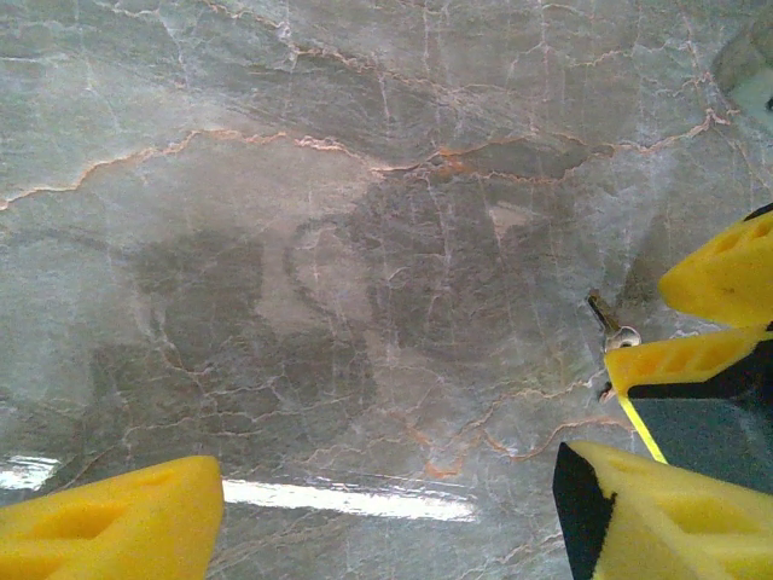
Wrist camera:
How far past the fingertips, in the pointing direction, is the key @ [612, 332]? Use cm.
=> 9 cm
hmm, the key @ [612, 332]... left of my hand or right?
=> right
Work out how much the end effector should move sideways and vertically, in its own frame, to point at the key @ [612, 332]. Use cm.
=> 9 cm to the right, then 2 cm down
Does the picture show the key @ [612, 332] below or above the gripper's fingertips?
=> above
